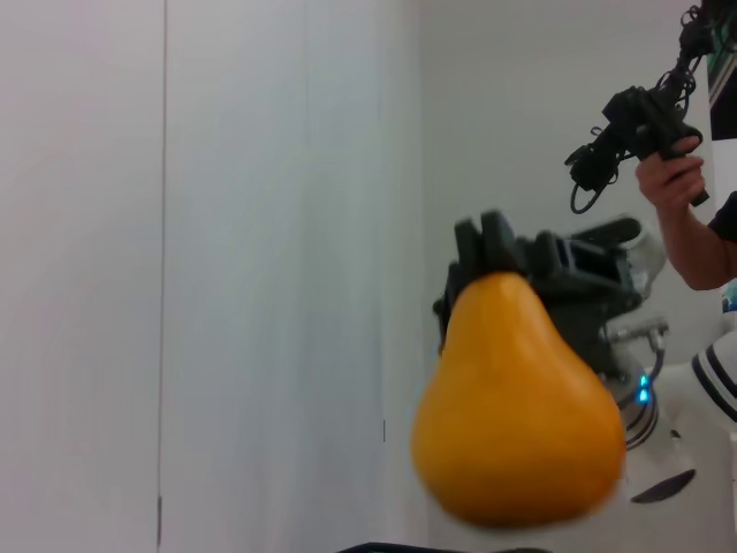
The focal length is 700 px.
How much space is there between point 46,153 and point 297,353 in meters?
0.474

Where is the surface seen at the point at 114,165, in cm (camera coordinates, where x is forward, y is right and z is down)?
(58.0, -20.2, -9.4)

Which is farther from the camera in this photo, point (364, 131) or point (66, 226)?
point (364, 131)

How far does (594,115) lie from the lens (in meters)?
1.554

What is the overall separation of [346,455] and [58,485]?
0.620 m

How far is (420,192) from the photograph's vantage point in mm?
1639

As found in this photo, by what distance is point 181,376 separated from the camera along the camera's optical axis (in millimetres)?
661

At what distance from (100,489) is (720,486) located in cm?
129.7

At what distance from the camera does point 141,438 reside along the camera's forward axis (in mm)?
600

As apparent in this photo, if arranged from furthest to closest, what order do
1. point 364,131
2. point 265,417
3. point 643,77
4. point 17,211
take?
point 643,77 → point 364,131 → point 265,417 → point 17,211

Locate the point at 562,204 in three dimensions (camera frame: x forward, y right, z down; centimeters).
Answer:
(155.3, 44.5, -16.7)

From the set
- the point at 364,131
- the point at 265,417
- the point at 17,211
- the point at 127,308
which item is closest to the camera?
the point at 17,211

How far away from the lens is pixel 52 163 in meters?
0.514

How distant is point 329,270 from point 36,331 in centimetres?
58.1

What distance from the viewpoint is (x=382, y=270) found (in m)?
1.310

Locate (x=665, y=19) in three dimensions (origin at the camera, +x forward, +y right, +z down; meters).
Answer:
(1.535, 0.659, -0.566)

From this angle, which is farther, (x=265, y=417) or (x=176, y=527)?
(x=265, y=417)

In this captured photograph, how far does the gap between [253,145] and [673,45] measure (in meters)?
1.118

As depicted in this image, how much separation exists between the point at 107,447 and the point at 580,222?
4.005 feet

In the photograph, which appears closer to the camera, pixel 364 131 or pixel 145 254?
pixel 145 254

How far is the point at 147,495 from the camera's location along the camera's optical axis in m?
0.609

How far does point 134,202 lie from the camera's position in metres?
0.603

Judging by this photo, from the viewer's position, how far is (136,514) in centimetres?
59.2
